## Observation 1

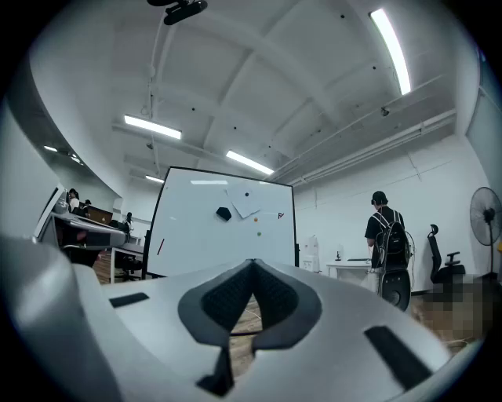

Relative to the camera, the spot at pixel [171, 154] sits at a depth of 3.3m.
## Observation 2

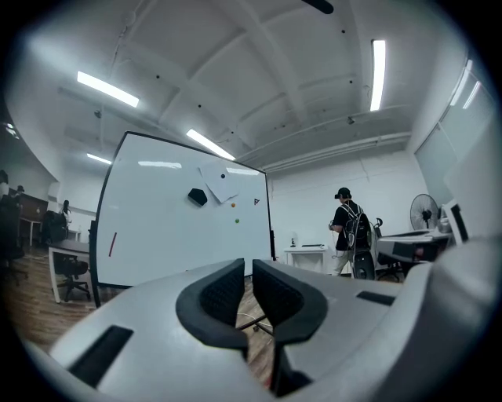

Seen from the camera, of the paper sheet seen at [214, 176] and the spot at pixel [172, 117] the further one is the spot at pixel [172, 117].
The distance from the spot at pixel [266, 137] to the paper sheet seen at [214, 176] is 3.1m.
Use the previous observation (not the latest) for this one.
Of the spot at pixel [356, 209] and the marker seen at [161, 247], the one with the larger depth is the spot at pixel [356, 209].
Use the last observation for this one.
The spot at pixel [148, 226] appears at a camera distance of 0.5m.
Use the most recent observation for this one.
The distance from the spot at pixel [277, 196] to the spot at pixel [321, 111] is 2.6m.
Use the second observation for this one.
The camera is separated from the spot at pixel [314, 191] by 2.8m.
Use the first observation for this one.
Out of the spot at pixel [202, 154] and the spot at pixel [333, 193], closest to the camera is the spot at pixel [333, 193].
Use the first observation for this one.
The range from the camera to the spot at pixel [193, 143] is 3.1m.
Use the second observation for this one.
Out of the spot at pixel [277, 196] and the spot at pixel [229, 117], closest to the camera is the spot at pixel [229, 117].
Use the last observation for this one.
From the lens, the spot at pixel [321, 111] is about 2.3m away.
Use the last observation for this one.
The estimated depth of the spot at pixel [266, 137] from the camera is 3.3m.
